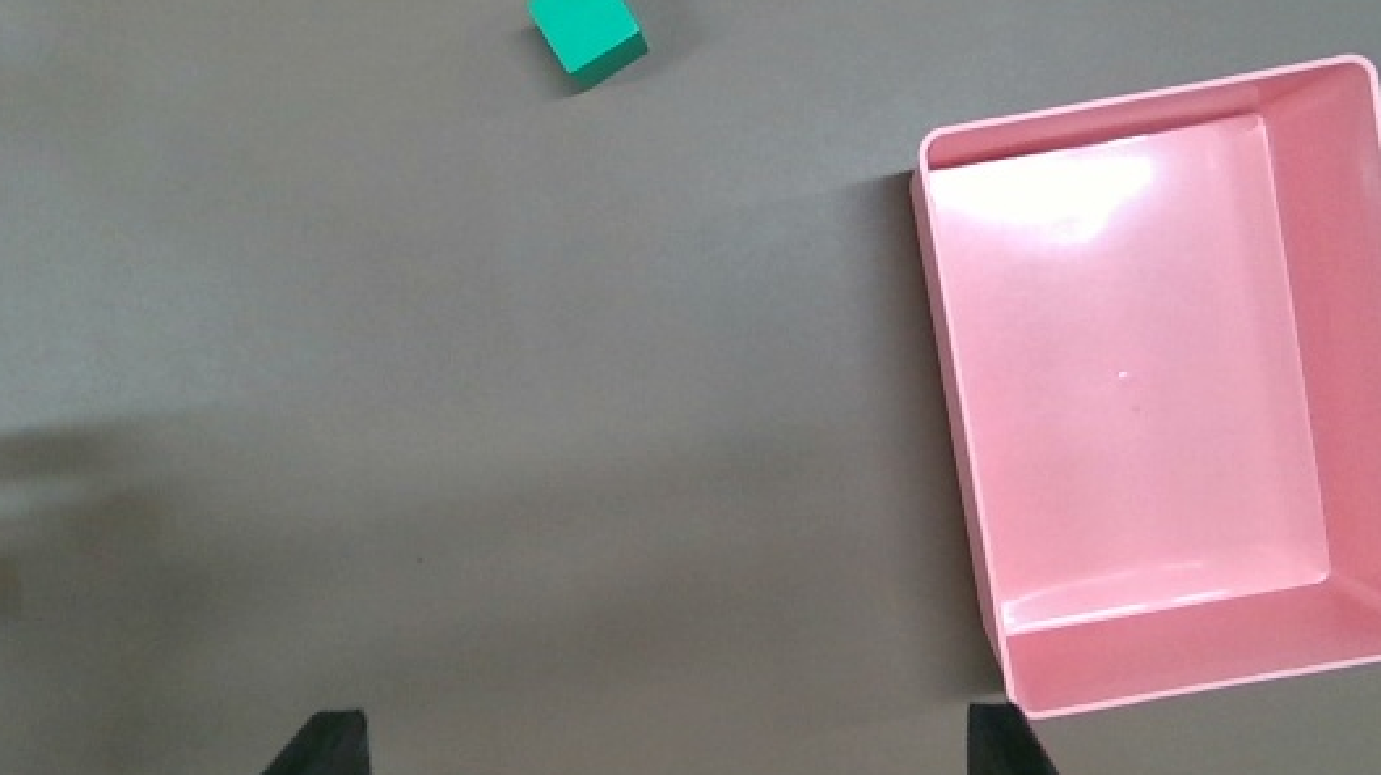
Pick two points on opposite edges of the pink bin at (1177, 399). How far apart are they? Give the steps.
Real size ~ 32.5 cm
Edge pixels: (1137, 94), (1237, 685)
Apparent size = sqrt((1237 - 1137)**2 + (685 - 94)**2) = 599 px
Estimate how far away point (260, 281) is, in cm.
63.9
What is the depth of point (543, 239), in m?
0.633
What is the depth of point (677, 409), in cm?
63.8
